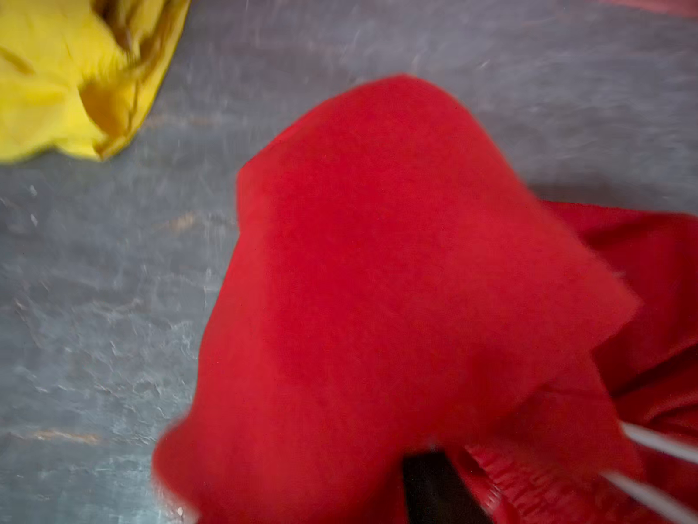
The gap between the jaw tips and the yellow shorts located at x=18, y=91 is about 16.2 in.
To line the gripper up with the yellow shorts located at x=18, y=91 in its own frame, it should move 12.0 in left and 3.6 in up.
